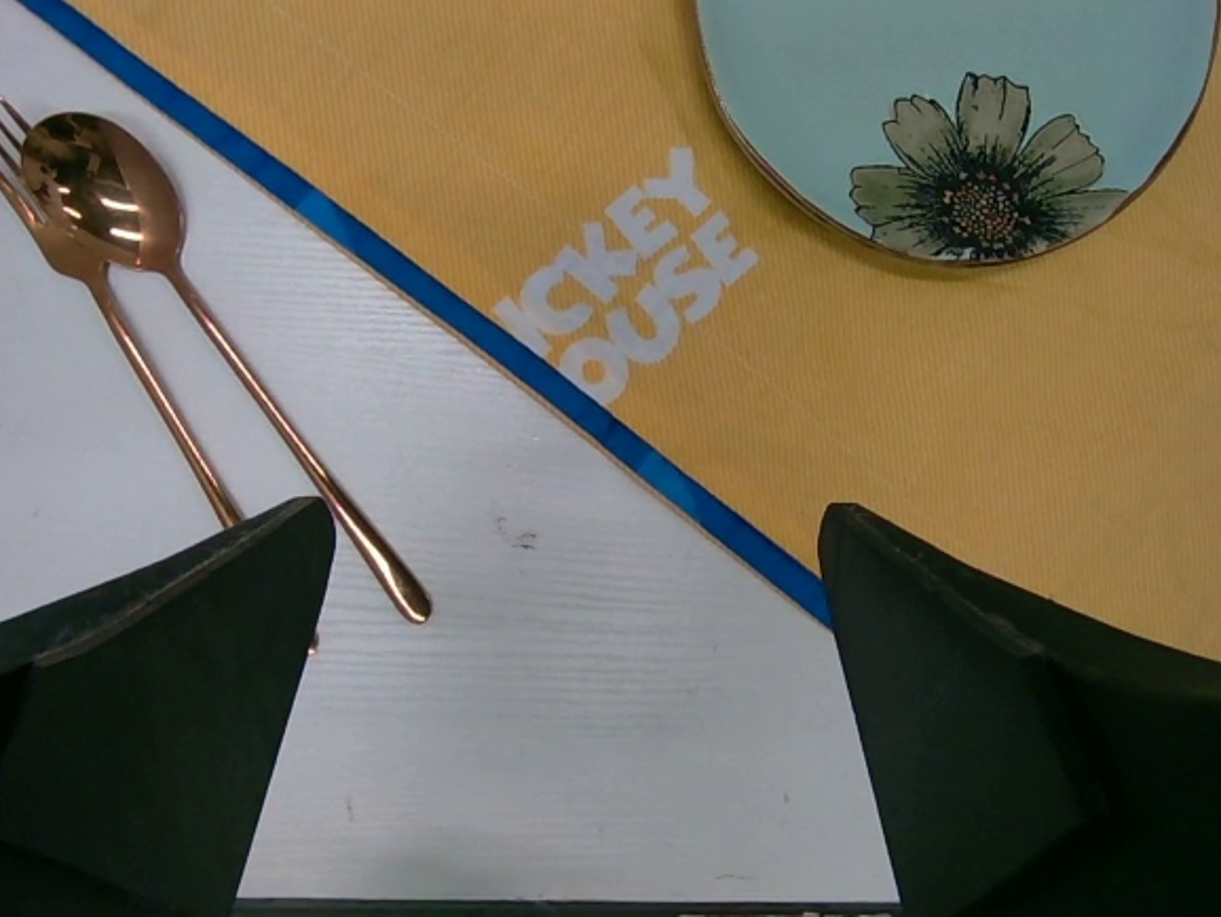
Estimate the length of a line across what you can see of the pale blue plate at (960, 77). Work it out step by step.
True size ≈ 18.5 cm
Edge pixels: (712, 82), (1205, 82)
Apparent size = 1205 − 712 = 493 px
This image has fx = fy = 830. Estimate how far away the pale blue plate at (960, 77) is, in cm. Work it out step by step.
Distance from the camera = focal length × true size / apparent size = 830 × 18.5 / 493 = 31.1 cm
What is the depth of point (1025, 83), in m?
0.308
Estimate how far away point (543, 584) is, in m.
0.305
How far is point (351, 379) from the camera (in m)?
0.296
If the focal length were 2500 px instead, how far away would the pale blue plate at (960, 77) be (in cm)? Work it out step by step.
Distance from the camera = focal length × true size / apparent size = 2500 × 18.5 / 493 = 93.8 cm
